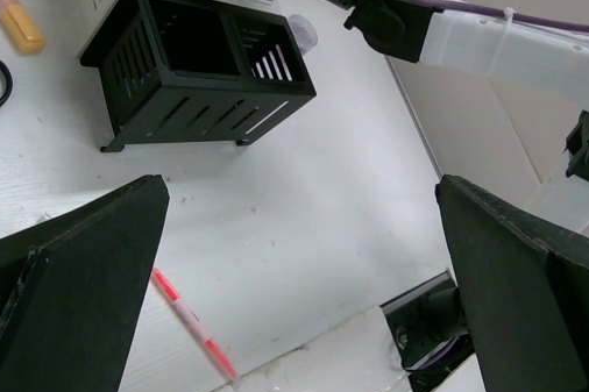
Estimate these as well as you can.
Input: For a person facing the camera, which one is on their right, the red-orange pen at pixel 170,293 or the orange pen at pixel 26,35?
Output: The orange pen.
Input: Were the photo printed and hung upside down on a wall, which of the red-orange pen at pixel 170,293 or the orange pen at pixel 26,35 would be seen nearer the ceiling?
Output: The red-orange pen.
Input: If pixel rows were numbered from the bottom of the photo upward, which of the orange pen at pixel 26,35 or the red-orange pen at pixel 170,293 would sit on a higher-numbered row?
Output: The orange pen.
